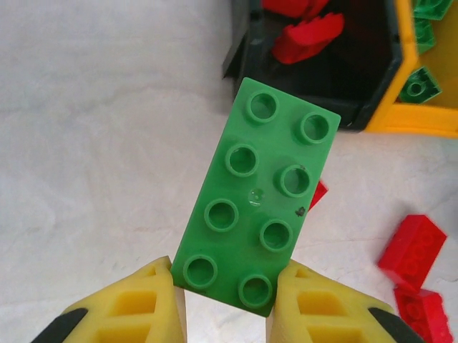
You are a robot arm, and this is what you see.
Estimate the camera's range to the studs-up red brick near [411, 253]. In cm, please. 25 cm or so.
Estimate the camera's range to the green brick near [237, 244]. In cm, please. 8 cm or so.
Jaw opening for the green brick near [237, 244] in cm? About 3 cm across.
